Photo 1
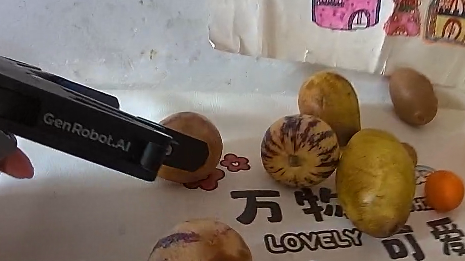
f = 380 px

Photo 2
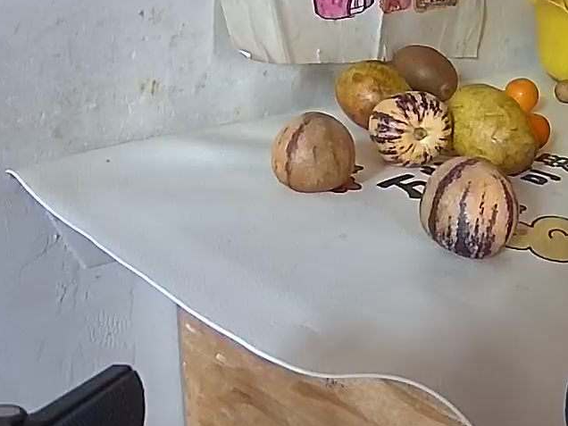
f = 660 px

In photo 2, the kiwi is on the right.
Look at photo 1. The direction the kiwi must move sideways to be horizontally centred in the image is left.
